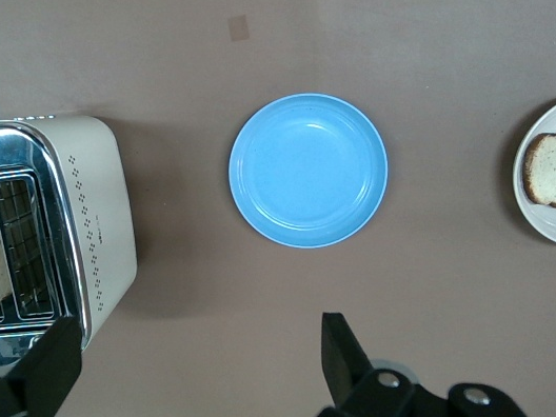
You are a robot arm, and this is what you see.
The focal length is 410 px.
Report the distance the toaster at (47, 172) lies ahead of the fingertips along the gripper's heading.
0.213 meters
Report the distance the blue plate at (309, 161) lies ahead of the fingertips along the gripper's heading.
0.368 meters
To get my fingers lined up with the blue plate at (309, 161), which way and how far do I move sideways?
0.112 meters to the right
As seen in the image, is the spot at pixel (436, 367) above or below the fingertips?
below
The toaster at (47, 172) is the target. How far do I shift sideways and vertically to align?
0.157 meters to the left, 0.040 meters up
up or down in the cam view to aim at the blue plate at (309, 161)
up
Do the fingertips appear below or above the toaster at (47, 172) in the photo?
below
